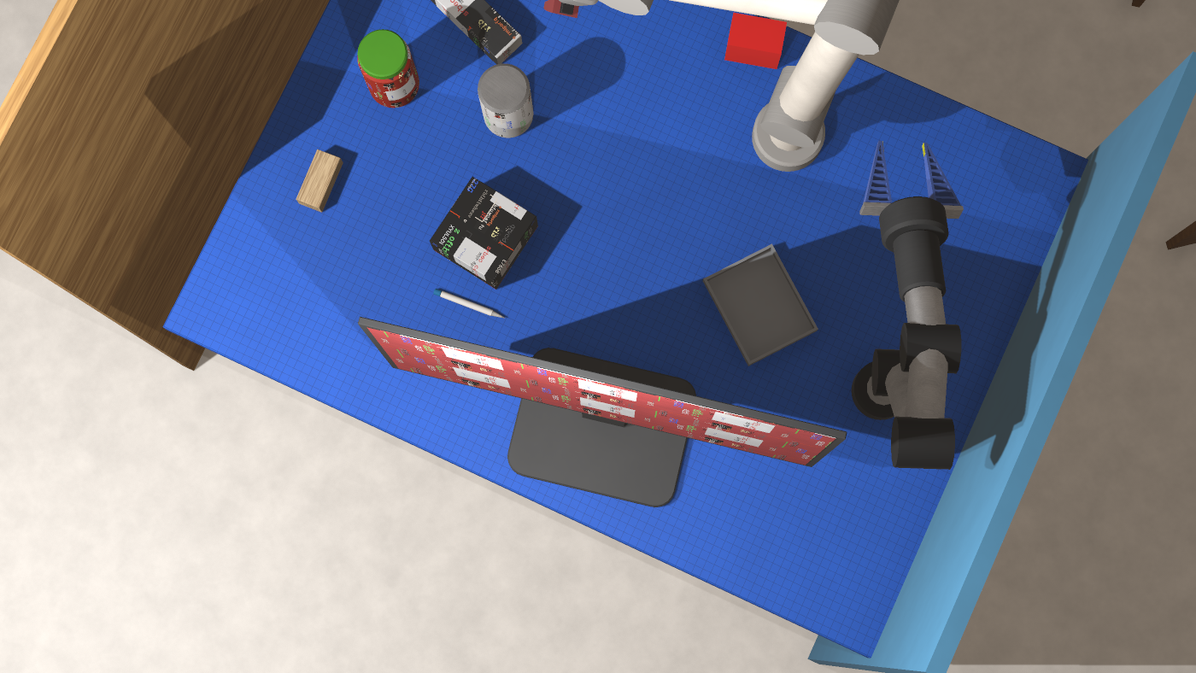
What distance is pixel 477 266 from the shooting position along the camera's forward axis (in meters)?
2.36

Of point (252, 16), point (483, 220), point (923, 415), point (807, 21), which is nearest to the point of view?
point (807, 21)

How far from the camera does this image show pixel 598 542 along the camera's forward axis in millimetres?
3069

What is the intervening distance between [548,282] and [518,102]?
0.798ft

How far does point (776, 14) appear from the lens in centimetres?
192.9

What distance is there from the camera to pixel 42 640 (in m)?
3.05

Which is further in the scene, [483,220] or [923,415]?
[483,220]

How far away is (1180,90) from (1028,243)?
0.44m

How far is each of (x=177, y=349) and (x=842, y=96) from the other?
1.17 metres

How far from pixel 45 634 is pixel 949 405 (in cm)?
156.5

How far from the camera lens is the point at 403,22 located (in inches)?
97.49

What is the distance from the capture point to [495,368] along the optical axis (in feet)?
6.64

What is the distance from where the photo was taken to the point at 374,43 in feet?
7.64

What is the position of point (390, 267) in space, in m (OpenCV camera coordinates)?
(-0.271, -0.090, 2.423)

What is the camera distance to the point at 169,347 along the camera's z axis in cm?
292.4

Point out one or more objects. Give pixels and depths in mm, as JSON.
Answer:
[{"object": "block", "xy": [755, 40], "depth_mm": 2403}, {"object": "monitor", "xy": [605, 406], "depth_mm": 2129}]

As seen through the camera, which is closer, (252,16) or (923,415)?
(923,415)

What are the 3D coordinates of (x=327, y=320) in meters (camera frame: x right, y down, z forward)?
(-0.352, -0.021, 2.412)
